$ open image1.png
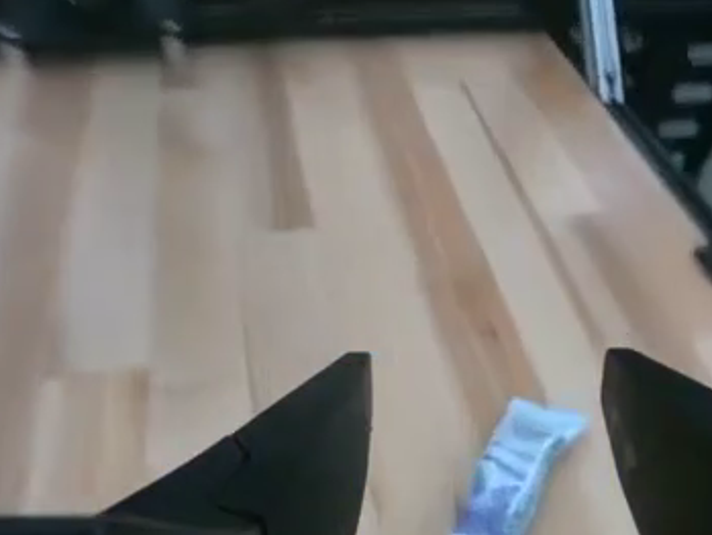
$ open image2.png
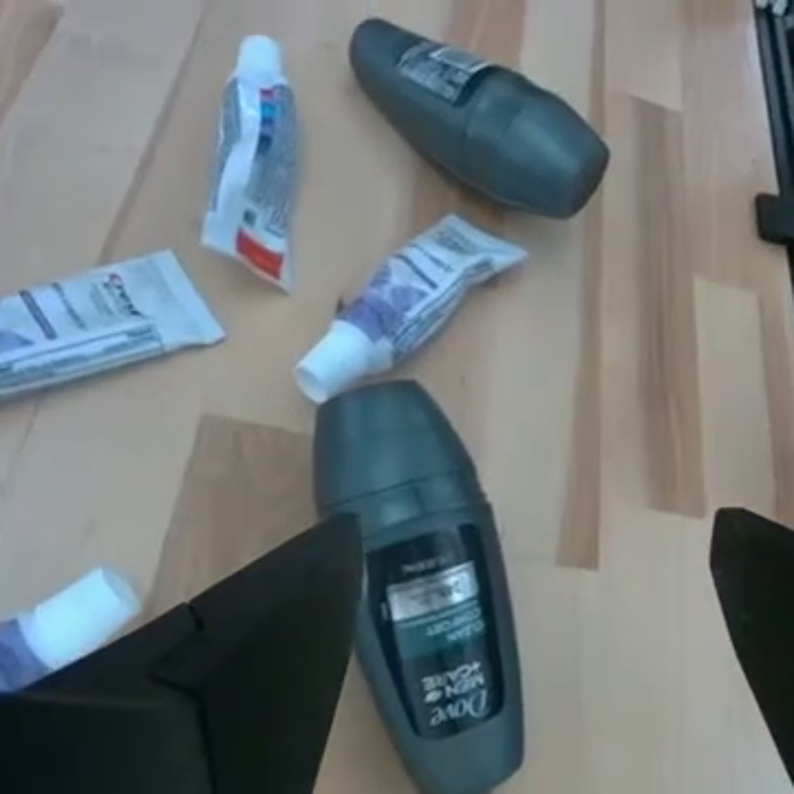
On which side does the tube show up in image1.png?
right
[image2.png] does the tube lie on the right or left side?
left
